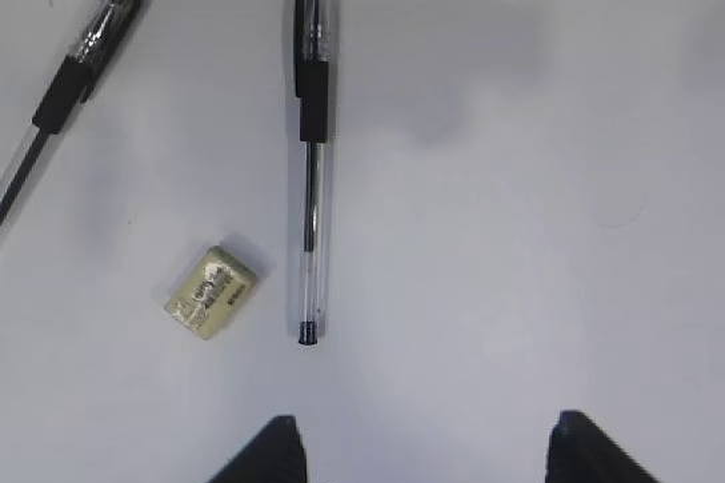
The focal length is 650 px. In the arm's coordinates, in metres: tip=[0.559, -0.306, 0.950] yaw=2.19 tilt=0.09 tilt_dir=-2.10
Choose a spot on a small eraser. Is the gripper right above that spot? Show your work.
Small eraser: at (208, 299)
Spot straight below the gripper: (430, 229)
Offset right in the image ≈ -0.089 m
Offset up in the image ≈ -0.026 m
Image right, in the arm's axes = (cos(yaw), sin(yaw)) = (cos(2.19), sin(2.19)) = (-0.580, 0.814)
Image up, in the arm's axes = (-sin(yaw), cos(yaw)) = (-0.814, -0.580)
Move = offset right × image right + offset up × image up = -0.089 × (-0.580, 0.814) + (-0.026) × (-0.814, -0.580) = (0.073, -0.057) m
New position = tip + move = (0.559, -0.306) + (0.073, -0.057) = (0.632, -0.363) m
Distance to move = √(0.073² + (-0.057)²) = 0.093 m
Lined up (within 0.02 m)? 0.093 ≥ 0.02, so no
